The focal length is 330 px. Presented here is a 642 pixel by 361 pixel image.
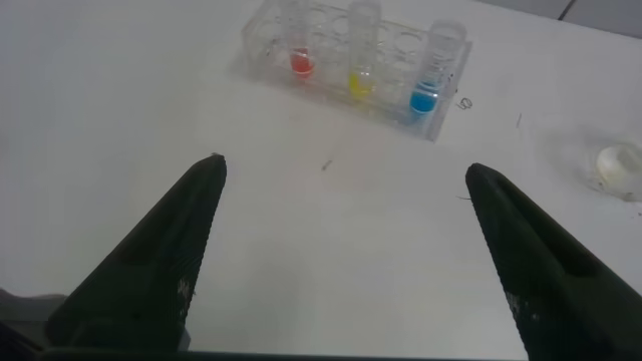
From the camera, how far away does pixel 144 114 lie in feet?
1.319

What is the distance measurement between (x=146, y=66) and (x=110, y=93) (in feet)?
0.192

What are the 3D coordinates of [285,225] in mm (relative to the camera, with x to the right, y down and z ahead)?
(-34, 42, 334)

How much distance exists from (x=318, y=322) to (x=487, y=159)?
0.247 meters

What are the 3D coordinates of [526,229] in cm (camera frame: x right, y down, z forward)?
(5.6, 1.2, 8.8)

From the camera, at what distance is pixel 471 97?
0.392 m

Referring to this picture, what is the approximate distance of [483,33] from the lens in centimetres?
43.7

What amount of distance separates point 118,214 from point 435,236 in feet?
1.093

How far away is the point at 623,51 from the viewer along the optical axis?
41.4 cm

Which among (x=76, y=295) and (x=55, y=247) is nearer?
(x=76, y=295)

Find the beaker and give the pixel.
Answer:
(620,166)

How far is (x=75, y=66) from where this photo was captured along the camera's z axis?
1.451 feet

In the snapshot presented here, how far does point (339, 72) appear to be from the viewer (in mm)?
394

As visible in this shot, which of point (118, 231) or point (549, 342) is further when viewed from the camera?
point (118, 231)

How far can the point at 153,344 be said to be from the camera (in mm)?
72

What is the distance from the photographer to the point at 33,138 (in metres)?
0.396

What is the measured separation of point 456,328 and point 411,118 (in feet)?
0.735
